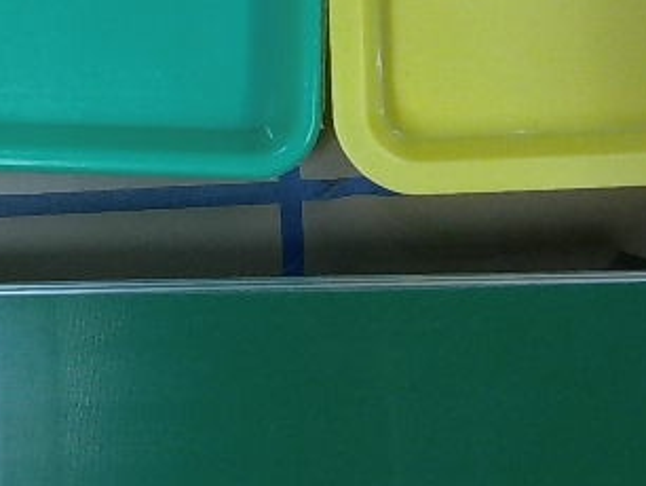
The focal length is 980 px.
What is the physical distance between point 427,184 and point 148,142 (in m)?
0.122

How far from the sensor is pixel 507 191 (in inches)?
16.52

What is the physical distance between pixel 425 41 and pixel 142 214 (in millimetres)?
149

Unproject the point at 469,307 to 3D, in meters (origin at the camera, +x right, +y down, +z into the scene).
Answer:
(0.056, 0.025, 0.384)

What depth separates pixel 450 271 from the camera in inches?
17.83

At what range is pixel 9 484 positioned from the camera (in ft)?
1.264

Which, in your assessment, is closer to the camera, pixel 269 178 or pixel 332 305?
pixel 332 305

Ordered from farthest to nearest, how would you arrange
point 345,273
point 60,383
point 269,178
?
point 345,273, point 269,178, point 60,383

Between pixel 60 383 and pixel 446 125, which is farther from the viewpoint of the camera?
pixel 446 125

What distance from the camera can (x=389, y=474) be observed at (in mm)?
391

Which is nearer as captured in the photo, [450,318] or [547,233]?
[450,318]

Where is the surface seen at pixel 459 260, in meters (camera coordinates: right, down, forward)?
(0.062, 0.008, 0.453)

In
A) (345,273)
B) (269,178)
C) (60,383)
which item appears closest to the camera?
(60,383)

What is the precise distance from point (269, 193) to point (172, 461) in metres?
0.127

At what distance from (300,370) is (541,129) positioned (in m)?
0.159

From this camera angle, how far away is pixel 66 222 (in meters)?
0.442

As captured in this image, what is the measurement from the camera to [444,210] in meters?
0.449

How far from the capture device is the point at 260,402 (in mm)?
385

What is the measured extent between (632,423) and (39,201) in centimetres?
26.8

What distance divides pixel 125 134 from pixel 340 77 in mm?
99

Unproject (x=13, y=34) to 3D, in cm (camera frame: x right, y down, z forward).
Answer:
(-13.8, -9.3, 42.9)

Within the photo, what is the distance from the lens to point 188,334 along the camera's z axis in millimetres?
380

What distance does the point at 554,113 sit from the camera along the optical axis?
1.460 ft
